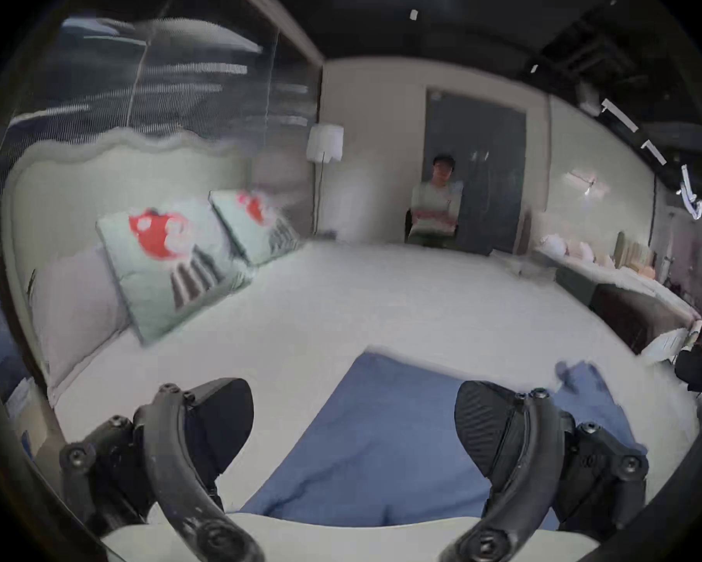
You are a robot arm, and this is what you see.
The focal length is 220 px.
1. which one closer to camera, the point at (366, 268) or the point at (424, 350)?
That would be the point at (424, 350).
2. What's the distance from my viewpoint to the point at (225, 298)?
About 59.7 centimetres from the camera.
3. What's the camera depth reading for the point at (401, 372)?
Estimated at 37.6 centimetres.
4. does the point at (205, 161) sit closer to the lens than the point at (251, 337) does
No.
